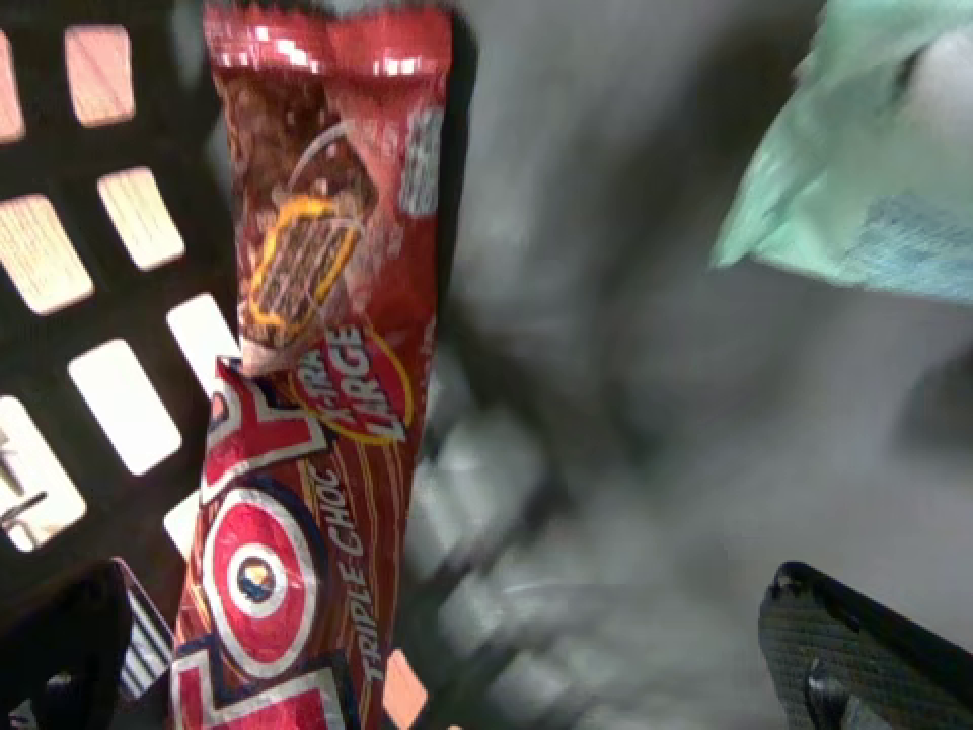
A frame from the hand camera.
Someone wants to drag the long red snack wrapper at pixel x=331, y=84 to the teal packet. Do they drag it right or left in the picture?
right

Which vertical image direction should the gripper follow to keep its distance from the long red snack wrapper?
down

Would the gripper's fingertips be past the long red snack wrapper after a 0.03 meters push forward? True or false?
false

The teal packet is the target. Does the long red snack wrapper need to go farther from the camera or closer to it to reach it? Answer with one word.
closer

